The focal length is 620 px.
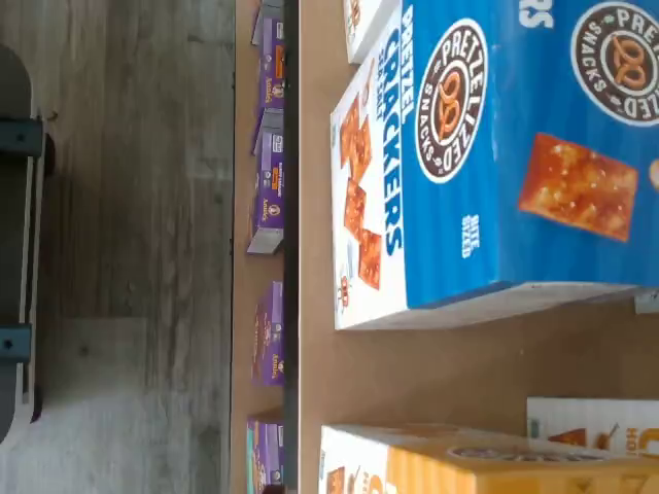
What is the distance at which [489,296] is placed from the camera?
8.49 inches

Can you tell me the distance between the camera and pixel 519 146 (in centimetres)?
18.2

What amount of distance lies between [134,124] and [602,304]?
906 mm

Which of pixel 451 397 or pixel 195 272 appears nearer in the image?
pixel 451 397

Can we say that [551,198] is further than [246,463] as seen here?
No

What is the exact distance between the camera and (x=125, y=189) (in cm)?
107.4

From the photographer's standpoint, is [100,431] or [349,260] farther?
[100,431]

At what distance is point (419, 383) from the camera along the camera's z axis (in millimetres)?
381

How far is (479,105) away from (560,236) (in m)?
0.051

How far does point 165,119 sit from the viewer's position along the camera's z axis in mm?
1114

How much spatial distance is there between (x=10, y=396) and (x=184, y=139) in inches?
22.54

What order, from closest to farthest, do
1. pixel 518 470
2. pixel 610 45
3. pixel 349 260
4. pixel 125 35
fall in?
pixel 518 470 < pixel 610 45 < pixel 349 260 < pixel 125 35

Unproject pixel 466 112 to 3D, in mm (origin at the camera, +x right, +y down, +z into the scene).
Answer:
(43, -49, 208)

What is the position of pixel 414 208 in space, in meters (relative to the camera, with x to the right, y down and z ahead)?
(0.030, -0.020, 0.247)

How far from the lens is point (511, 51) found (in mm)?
188

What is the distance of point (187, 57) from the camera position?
3.761 ft

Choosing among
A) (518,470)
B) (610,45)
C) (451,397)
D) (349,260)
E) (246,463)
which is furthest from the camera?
(246,463)

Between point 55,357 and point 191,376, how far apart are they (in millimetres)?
213

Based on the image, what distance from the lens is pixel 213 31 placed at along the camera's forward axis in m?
1.167

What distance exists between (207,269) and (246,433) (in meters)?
0.290

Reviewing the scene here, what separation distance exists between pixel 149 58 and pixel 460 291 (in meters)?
1.069

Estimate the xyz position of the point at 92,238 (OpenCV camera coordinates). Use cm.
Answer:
(-41.2, -3.4, 104.6)

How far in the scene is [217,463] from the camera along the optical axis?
3.347ft
